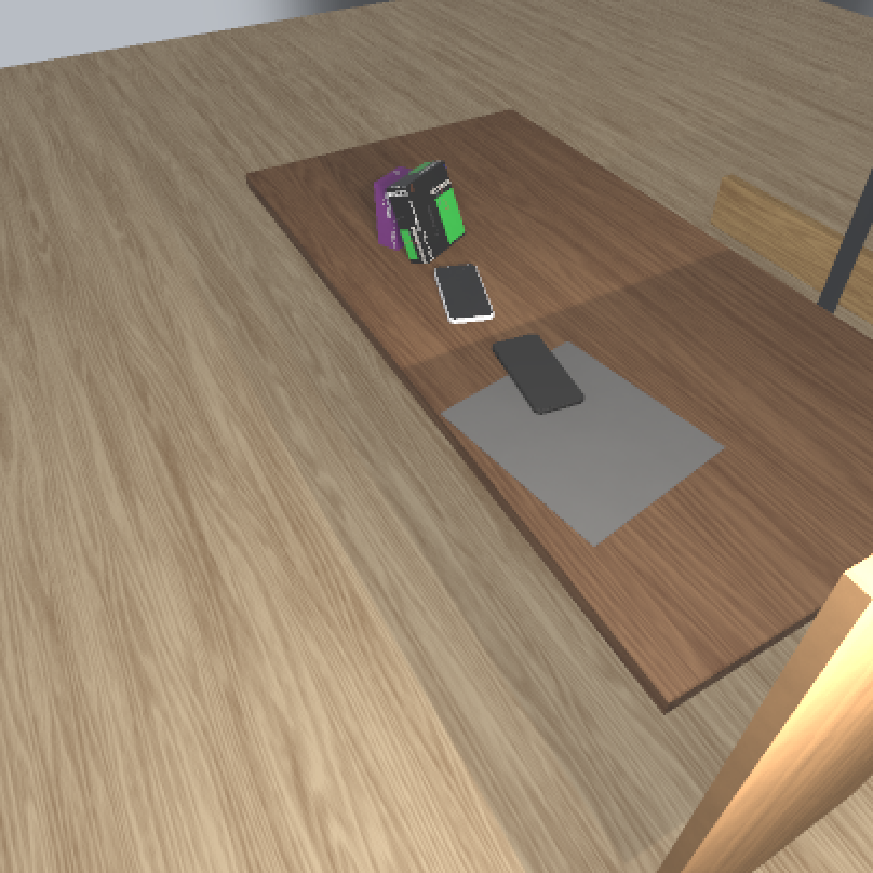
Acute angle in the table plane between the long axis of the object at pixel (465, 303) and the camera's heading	9 degrees
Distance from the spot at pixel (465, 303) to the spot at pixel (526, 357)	5.9 inches
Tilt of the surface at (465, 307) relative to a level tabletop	2 degrees
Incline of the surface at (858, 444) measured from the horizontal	0 degrees
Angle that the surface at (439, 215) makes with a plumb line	20 degrees
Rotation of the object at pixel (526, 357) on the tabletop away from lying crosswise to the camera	70 degrees
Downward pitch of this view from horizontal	46 degrees
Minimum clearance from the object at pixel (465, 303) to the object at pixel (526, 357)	2.3 inches
